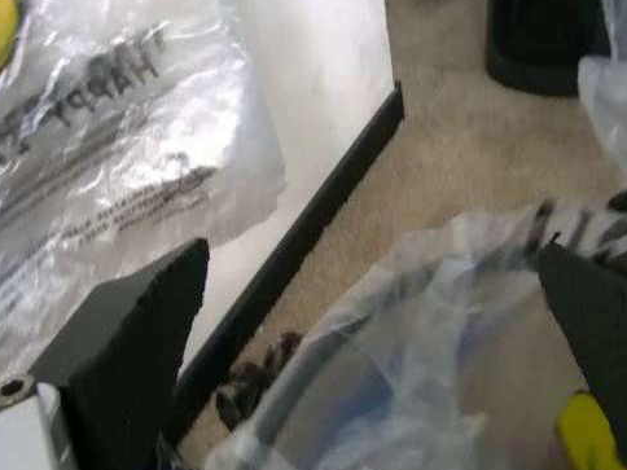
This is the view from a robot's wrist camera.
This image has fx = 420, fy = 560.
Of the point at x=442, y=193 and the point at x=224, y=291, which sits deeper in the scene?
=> The point at x=442, y=193.
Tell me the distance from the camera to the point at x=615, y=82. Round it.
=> 20 in.
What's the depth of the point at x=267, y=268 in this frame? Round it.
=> 22 in.
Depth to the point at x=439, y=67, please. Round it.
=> 32 in.
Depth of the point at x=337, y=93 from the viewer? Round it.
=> 24 in.
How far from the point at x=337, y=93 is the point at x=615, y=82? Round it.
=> 14 in.
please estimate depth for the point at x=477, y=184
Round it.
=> 24 in.
